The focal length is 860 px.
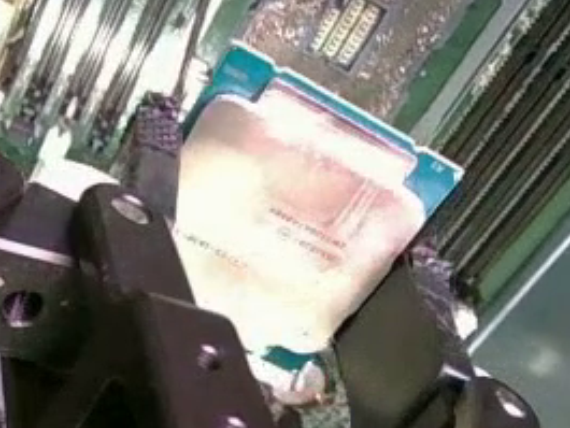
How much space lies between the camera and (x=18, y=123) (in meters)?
0.23

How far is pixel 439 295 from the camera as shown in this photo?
145 mm

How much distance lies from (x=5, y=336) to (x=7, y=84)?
0.14 m

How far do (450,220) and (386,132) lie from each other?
12.7 centimetres

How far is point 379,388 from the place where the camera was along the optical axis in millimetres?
139

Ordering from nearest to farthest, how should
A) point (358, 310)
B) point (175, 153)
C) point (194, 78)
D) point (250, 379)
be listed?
point (250, 379), point (175, 153), point (358, 310), point (194, 78)

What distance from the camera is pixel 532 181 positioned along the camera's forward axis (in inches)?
10.37

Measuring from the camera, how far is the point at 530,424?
4.69 inches

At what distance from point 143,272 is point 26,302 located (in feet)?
0.06

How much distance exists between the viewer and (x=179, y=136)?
0.14 metres

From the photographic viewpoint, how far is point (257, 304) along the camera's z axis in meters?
0.15

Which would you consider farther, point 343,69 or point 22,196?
point 343,69

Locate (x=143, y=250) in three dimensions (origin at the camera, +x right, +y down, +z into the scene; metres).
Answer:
(-0.017, 0.004, 0.102)

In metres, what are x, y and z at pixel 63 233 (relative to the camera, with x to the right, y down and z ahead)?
(-0.028, 0.002, 0.108)

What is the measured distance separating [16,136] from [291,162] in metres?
0.12

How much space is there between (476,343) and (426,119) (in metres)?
0.08

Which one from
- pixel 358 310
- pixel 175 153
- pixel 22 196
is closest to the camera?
pixel 22 196

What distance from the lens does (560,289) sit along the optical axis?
0.26 meters

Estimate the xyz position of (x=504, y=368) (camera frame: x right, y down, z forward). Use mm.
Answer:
(68, 48, 268)

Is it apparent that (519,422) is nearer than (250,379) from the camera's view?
No

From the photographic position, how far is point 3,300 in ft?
0.33
